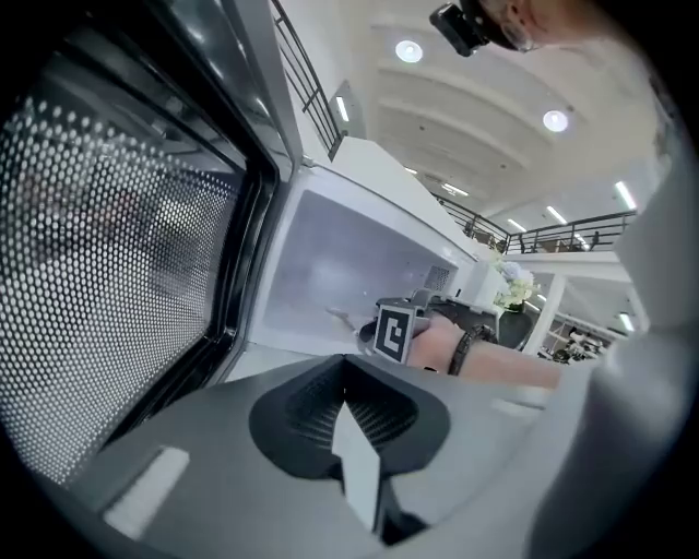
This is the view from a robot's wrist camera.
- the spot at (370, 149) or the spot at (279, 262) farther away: The spot at (370, 149).
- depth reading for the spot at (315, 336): 23 centimetres.
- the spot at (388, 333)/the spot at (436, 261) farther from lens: The spot at (436, 261).
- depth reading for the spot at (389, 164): 281 centimetres.
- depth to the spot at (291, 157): 11 centimetres.
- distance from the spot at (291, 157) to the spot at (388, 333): 18 centimetres.
